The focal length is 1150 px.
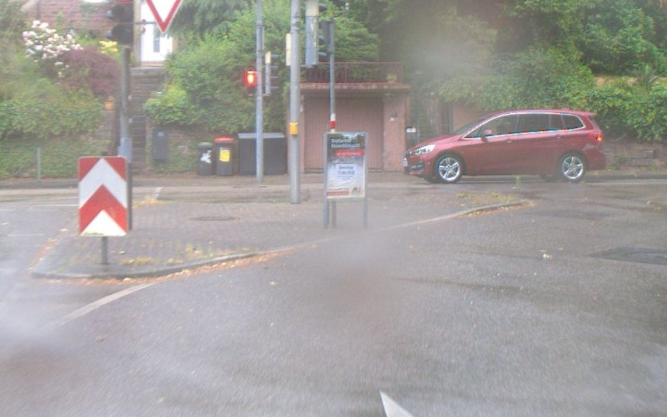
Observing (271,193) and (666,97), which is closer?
(271,193)

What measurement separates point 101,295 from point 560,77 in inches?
1025

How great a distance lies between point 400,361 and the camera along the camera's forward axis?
7275 millimetres

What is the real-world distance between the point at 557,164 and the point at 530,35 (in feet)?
38.6

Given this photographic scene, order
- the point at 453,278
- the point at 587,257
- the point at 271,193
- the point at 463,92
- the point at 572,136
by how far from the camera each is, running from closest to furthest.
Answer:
the point at 453,278 → the point at 271,193 → the point at 587,257 → the point at 572,136 → the point at 463,92

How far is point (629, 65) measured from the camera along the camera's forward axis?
125ft

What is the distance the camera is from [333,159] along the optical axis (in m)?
15.8

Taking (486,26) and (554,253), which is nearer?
(554,253)

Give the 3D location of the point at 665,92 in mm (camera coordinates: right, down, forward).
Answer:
(9670, -3240, 34001)

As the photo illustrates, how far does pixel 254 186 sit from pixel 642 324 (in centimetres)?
433

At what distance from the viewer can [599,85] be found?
33.8 meters

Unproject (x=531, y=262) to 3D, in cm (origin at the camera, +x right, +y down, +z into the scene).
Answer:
(205, 53, 1215)

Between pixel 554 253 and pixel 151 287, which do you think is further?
pixel 554 253

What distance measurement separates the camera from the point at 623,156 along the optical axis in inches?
1349

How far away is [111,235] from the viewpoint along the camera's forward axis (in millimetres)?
13834

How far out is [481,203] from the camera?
59.5 feet

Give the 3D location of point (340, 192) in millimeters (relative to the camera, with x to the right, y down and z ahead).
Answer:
(92, -216, 15864)

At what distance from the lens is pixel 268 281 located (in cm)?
1070

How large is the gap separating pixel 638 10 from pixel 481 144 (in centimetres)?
1510

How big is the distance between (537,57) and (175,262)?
23.9 metres

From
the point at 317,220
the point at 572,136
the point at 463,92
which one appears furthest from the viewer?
the point at 463,92

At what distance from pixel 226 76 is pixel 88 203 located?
74.4 ft

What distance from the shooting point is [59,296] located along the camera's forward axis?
373 inches
